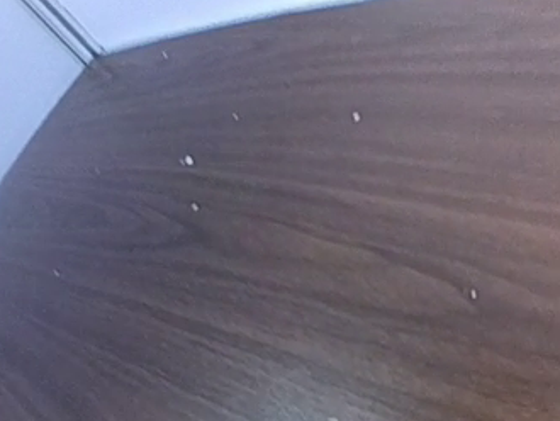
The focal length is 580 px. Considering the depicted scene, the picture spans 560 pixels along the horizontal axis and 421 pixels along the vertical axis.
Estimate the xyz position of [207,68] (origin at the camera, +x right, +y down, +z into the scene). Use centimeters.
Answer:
(-6.6, -13.0, 51.5)

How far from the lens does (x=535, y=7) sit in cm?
33.5

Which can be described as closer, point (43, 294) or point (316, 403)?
point (316, 403)

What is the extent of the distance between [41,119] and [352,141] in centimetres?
55.5

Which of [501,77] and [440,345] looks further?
[501,77]

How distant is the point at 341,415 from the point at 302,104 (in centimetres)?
22.7

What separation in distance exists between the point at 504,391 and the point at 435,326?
0.045 m

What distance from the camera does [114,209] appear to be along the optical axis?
45.0cm

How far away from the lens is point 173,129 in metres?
0.475

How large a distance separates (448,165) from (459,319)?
9.1 centimetres

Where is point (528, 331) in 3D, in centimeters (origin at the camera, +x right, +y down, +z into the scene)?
(10.0, 4.7, 21.3)

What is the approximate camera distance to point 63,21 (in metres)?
0.736

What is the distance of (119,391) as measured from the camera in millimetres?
319

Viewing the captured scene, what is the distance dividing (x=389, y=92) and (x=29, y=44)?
57.3cm

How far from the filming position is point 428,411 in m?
0.216

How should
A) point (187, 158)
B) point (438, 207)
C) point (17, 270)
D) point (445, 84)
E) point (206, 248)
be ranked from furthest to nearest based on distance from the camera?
point (17, 270), point (187, 158), point (206, 248), point (445, 84), point (438, 207)

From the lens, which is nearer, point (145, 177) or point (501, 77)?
point (501, 77)

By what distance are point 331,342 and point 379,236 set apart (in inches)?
2.35

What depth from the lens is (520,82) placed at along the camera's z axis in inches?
11.84

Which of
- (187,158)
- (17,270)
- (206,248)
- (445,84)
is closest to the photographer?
(445,84)

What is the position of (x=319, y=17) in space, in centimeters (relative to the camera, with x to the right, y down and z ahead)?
(3.2, -16.2, 46.6)

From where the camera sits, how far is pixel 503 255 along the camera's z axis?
0.792ft

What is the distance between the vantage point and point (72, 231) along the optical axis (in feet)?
1.541
